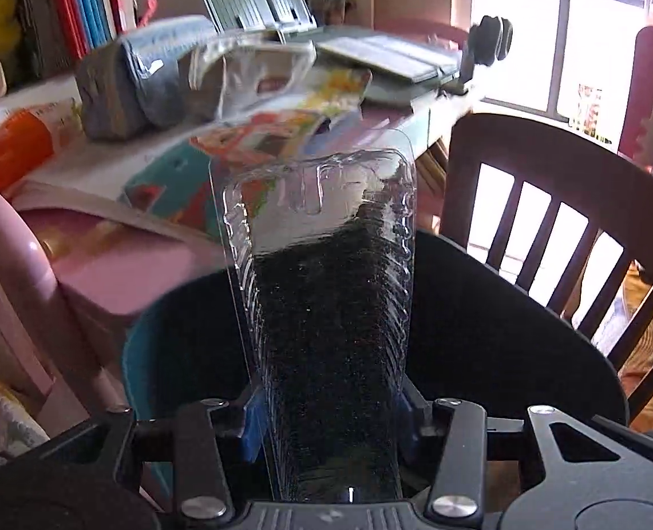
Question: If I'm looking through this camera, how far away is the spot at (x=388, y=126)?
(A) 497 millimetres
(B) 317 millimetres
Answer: (A)

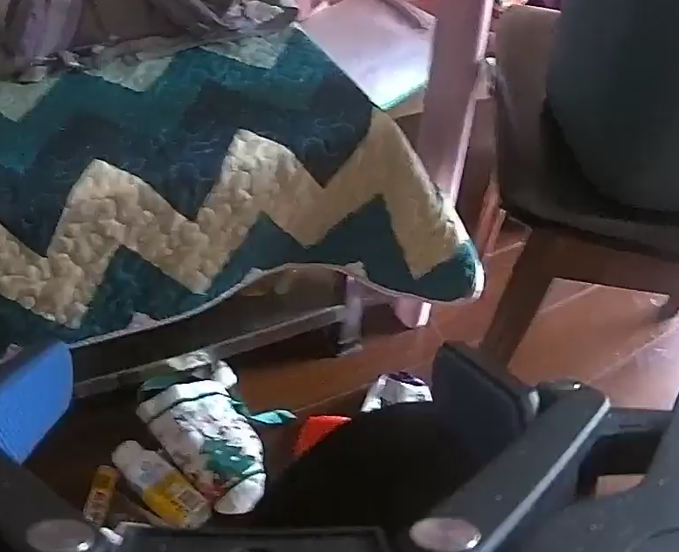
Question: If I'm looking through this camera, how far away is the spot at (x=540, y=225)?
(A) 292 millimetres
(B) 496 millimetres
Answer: (B)

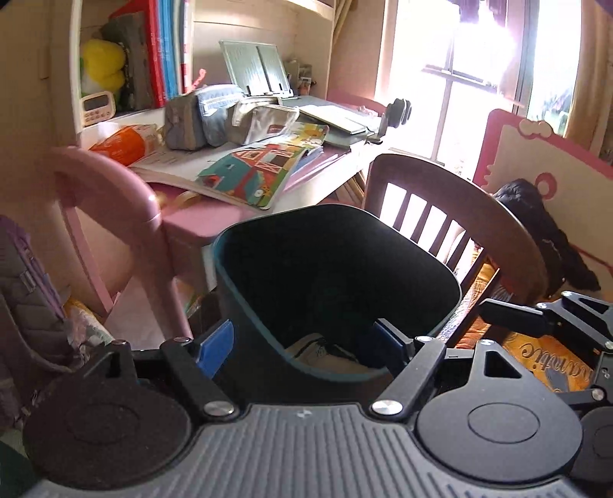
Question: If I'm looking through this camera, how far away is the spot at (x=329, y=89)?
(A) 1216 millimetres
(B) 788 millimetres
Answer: (A)

